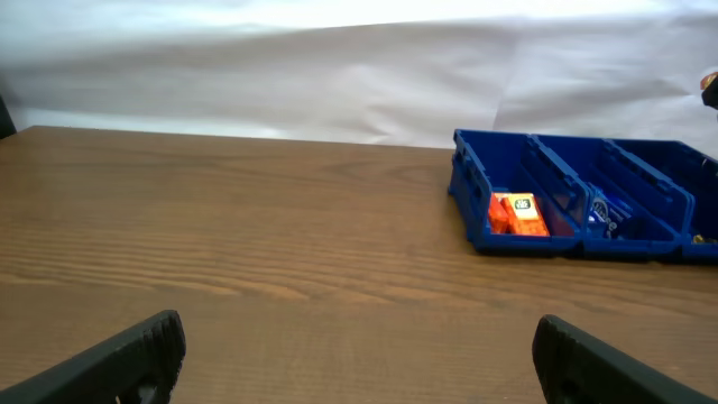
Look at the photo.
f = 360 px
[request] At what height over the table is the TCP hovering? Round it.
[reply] 6 inches
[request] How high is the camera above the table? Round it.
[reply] 10 inches
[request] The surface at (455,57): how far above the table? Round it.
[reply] 6 inches
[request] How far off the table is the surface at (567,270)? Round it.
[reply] 0 inches
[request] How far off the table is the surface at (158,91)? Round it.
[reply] 3 inches
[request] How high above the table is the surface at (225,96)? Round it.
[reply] 3 inches
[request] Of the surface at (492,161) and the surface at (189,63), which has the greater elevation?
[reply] the surface at (189,63)
